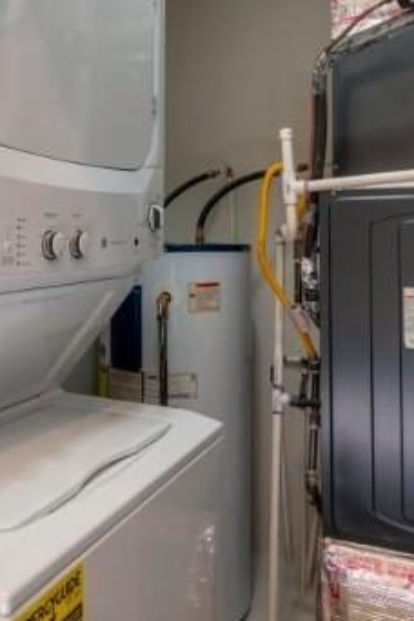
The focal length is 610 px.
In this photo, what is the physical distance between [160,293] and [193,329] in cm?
18

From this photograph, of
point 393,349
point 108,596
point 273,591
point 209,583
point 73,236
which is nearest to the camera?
point 108,596

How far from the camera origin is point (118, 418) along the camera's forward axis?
154 centimetres

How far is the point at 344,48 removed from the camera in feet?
6.49

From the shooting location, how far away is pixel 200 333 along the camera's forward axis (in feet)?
7.58

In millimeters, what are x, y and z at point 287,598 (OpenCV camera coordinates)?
(329, 1217, 2634)

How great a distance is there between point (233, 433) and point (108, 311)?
3.25 feet

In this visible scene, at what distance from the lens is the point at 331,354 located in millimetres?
1840

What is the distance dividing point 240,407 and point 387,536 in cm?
80

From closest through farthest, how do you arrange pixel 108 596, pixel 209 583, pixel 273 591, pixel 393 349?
pixel 108 596
pixel 209 583
pixel 393 349
pixel 273 591

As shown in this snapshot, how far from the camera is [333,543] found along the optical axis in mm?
1860

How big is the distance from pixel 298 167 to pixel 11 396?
61.7 inches

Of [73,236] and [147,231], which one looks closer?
[73,236]

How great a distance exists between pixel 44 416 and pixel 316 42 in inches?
79.6

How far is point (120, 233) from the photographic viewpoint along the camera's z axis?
4.52 feet

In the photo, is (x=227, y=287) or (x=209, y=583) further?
(x=227, y=287)

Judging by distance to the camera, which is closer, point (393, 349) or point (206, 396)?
point (393, 349)

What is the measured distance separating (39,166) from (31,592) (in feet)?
2.27

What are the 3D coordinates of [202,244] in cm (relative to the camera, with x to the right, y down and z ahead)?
(-3, -27, 251)

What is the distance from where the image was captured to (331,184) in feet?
6.05

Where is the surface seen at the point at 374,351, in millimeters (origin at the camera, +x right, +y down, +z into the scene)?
(467, 116, 1789)

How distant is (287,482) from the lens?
2756mm

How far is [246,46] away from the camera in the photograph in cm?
276
